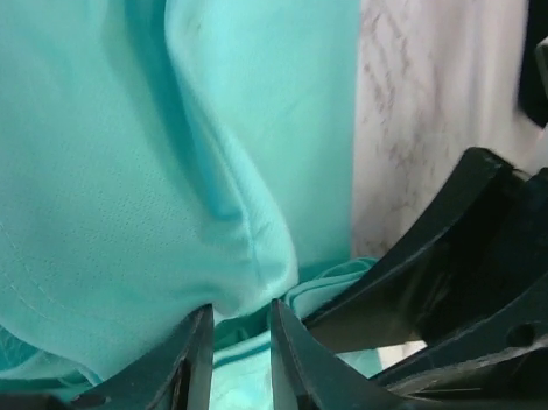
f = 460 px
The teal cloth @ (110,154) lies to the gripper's left.
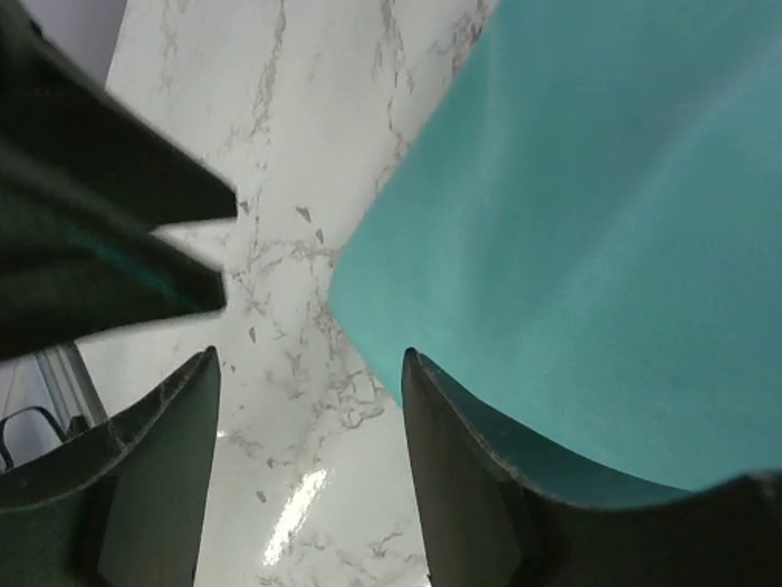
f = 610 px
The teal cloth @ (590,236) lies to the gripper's right.
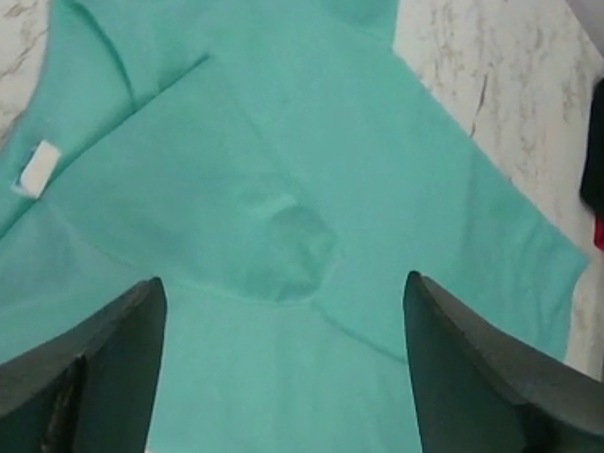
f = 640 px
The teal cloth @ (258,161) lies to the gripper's left.
